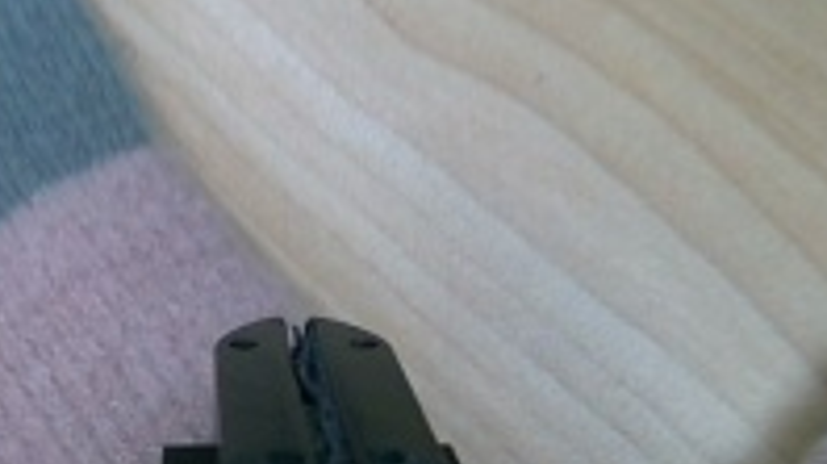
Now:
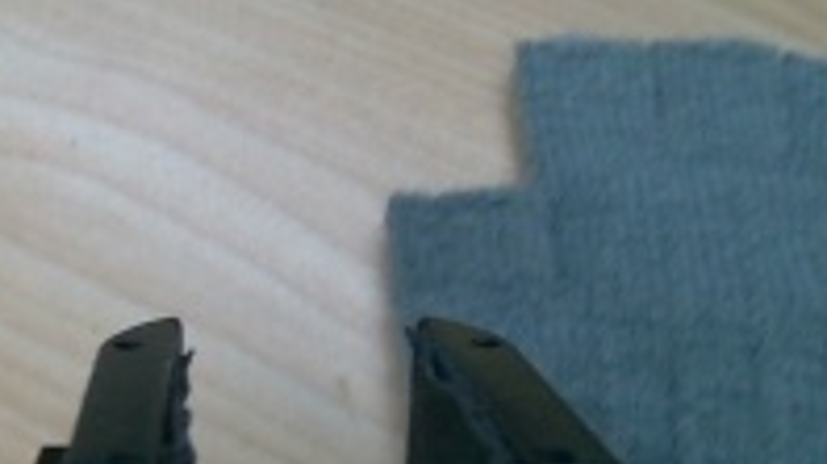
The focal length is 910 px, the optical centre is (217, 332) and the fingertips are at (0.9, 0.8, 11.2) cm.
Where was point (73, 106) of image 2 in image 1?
[547, 31]
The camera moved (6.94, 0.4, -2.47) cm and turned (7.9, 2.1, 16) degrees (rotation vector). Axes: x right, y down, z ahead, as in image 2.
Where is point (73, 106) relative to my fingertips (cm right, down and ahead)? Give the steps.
In image 1: (547, 31)
Lens distortion: small
Corrected for the turn = (547, 31) rotated by (-7.9, -2.1, -16) degrees = (424, 96)
Disparity in x = 424 - 73 = 351 px
Pixels from centre = 424 - 217 = 207 px
Depth = (focal length * move right - pixels from centre * move ahead) / disparity = (910 * 6.94 - 207 * (-2.47)) / 351 = (6315.4 - (-511.29)) / 351 = 6826.69 / 351 = 19.4 cm
Right of the camera = (x - centre x) * depth / focal length = (73 - 217) * 19.4 / 910 = -3.1 cm
Down from the camera = (y - centre y) * depth / focal length = (106 - 332) * 19.4 / 910 = -4.8 cm
From the fingertips = (right, down, depth) - fingertips = (-3.1, -4.8, 19.4) - (0.9, 0.8, 11.2) = (-4.0, -5.6, 8.2) cm
Would the fingertips close on that exact spot? no
